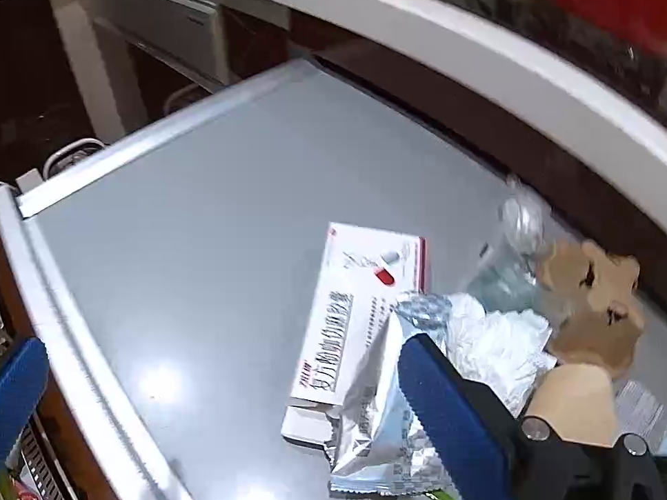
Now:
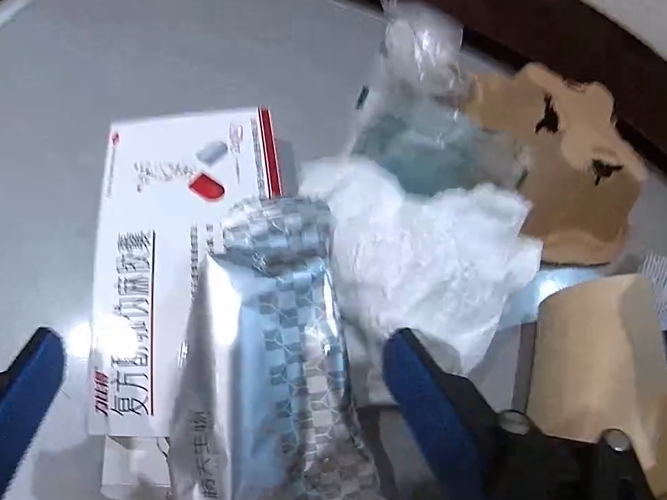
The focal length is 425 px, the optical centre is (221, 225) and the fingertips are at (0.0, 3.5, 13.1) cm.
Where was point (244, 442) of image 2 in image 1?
[387, 408]
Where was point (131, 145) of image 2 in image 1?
[342, 239]
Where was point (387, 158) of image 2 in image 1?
[485, 287]
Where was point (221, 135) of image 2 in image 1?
[397, 248]
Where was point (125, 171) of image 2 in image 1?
[337, 254]
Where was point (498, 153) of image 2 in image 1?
[550, 304]
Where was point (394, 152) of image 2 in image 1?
[489, 290]
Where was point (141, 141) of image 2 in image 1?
[348, 239]
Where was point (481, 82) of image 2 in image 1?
[556, 244]
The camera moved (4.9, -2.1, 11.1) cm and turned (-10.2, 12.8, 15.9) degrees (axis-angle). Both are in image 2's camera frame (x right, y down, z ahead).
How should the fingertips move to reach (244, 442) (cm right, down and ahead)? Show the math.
Same point in image 1: (387, 408)
Lens distortion: large, but it has little effect on this depth
Without the rotation = (387, 408) rotated by (10.2, -12.8, -15.9) degrees = (309, 282)
Shift in y = 282 − 442 = -160 px
Pixels from centre = 282 − 225 = 57 px
Depth = (focal length × move down − pixels from centre × move ahead) ÷ shift = (425 × (-2.1) − 57 × 11.1) ÷ (-160) = (-892.5 − 632.7) ÷ (-160) = -1525.2 ÷ (-160) = 9.5 cm
Right of the camera ≈ 0.6 cm
Down from the camera ≈ 5.4 cm
Offset = (right, down, depth) − fingertips = (0.6, 5.4, 9.5) − (0.0, 3.5, 13.1) = (0.6, 1.9, -3.6) cm
Would the fingertips close on that exact spot? maybe
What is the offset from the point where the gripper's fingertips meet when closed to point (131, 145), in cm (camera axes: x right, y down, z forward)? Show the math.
Same point in image 1: (342, 239)
Lens distortion: too large to triangulate
Estimated depth ≈ 17.0 cm
Right of the camera = (x − centre x) × depth ÷ focal length = (131 − 221) × 17.0 ÷ 425 = -3.6 cm
Down from the camera = (y − centre y) × depth ÷ focal length = (145 − 225) × 17.0 ÷ 425 = -3.2 cm
Offset = (right, down, depth) − fingertips = (-3.6, -3.2, 17.0) − (0.0, 3.5, 13.1) = (-3.6, -6.7, 3.9) cm
Would the fingertips close on that exact spot? no
